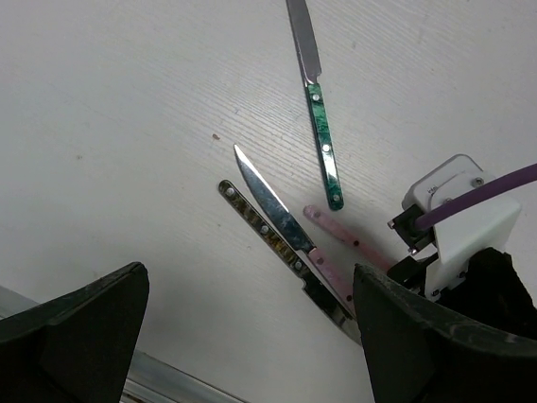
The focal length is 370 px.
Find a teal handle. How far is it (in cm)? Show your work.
Location: (314, 92)
Opposite edges: (312, 84), (337, 209)
Span in pixels = √((337 − 312)² + (209 − 84)²) = 127 px
Real span ≈ 11.6 cm
Depth = focal length × real span ÷ span in pixels = 370 × 11.6 ÷ 127 = 33.8 cm
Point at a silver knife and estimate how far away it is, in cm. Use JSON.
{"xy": [302, 27], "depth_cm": 33.2}
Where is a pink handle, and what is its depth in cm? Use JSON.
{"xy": [322, 219], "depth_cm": 35.0}
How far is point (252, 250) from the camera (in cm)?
34.6
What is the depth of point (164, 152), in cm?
33.1
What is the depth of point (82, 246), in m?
0.331
